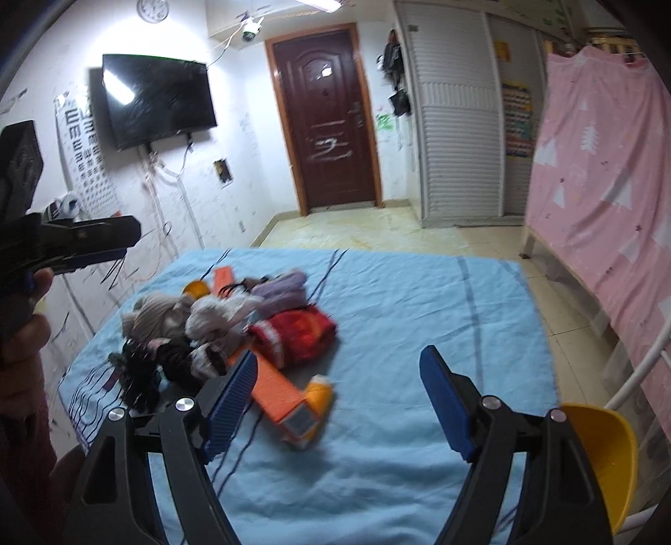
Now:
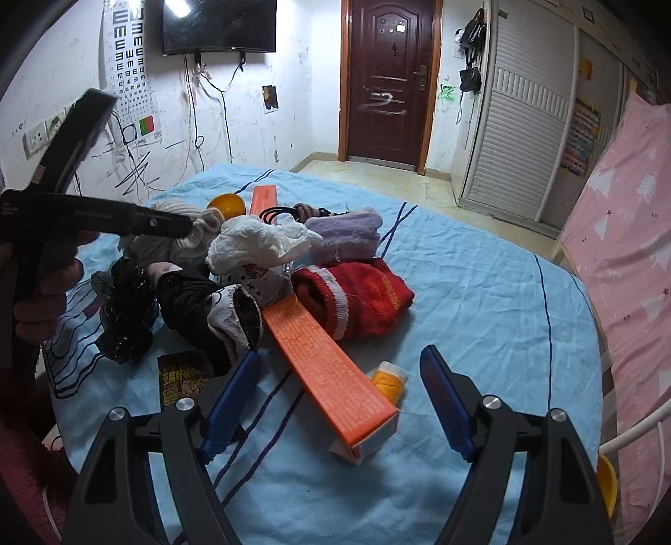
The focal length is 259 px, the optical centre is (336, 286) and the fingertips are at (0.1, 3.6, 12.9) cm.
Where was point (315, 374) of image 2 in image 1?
[263, 392]
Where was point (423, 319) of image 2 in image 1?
[350, 340]
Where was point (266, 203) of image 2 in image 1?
[224, 281]
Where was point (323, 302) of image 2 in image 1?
[263, 344]
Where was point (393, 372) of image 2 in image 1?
[320, 381]
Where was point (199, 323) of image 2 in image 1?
[187, 372]
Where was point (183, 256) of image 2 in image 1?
[173, 333]
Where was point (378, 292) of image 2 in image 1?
[305, 329]
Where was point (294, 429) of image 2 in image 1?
[261, 433]
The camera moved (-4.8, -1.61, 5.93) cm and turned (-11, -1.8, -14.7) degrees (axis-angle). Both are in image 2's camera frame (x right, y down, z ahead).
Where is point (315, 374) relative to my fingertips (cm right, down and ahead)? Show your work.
Same point in image 1: (263, 392)
Lens distortion: too large to triangulate
Depth by eye ~ 10.5 cm
Right of the camera = (x - centre x) * depth / focal length = (315 - 336) * 10.5 / 259 = -0.9 cm
Down from the camera = (y - centre y) * depth / focal length = (374 - 286) * 10.5 / 259 = 3.6 cm
From the fingertips = (right, down, depth) - fingertips = (-0.9, 3.6, 10.5) - (0.1, 3.6, 12.9) = (-1.0, 0.0, -2.4) cm
Between the fingers? yes
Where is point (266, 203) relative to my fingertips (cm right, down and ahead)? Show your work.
Same point in image 1: (224, 281)
Lens distortion: too large to triangulate
Depth by eye ~ 22.9 cm
Right of the camera ~ -6.7 cm
Down from the camera ~ -7.9 cm
From the fingertips = (right, down, depth) - fingertips = (-6.7, -7.9, 22.9) - (0.1, 3.6, 12.9) = (-6.8, -11.5, 10.0) cm
Between the fingers? no
